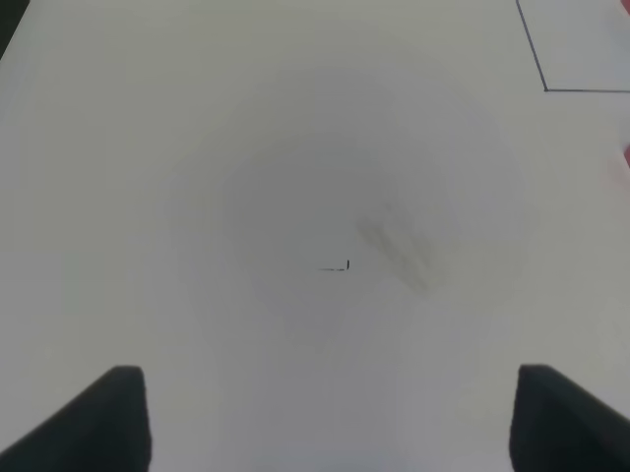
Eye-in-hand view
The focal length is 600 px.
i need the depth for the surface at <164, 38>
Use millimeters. 545
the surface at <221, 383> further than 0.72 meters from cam no
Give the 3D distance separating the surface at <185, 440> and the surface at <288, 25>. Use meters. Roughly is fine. 0.38
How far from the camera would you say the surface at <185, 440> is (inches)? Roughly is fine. 14
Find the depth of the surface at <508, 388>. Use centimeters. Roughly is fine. 36
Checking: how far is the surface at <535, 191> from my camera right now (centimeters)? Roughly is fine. 45
